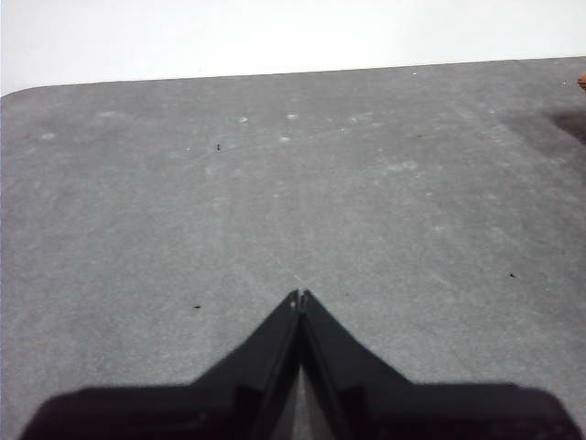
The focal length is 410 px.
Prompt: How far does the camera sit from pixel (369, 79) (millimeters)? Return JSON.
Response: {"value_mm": 673}

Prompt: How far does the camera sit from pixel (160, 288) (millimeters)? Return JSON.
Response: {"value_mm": 288}

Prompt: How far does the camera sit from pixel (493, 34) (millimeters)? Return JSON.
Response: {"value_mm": 722}

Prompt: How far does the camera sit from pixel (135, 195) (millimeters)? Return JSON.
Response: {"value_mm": 392}

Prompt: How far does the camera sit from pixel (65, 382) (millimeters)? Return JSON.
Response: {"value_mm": 229}

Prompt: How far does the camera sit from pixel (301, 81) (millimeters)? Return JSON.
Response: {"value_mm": 672}

